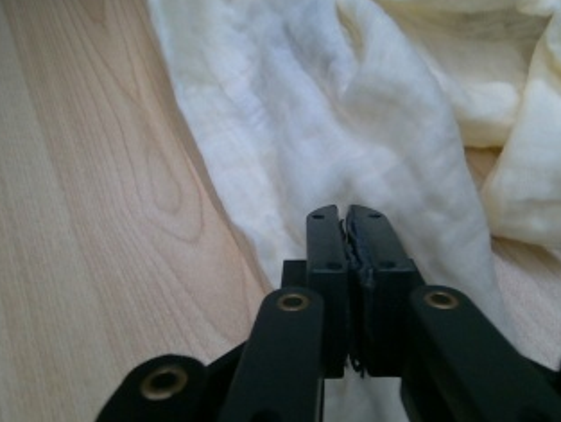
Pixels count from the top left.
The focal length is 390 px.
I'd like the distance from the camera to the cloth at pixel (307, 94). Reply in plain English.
It's 12 centimeters away.

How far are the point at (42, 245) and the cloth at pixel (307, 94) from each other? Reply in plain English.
Roughly 10 centimeters in a straight line.

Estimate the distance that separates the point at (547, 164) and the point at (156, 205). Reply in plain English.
Roughly 12 centimeters.

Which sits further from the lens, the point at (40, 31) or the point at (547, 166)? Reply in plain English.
Looks like the point at (40, 31).

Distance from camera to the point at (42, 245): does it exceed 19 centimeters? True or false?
False.

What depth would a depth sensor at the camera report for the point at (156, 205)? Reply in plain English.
14 centimeters or so.

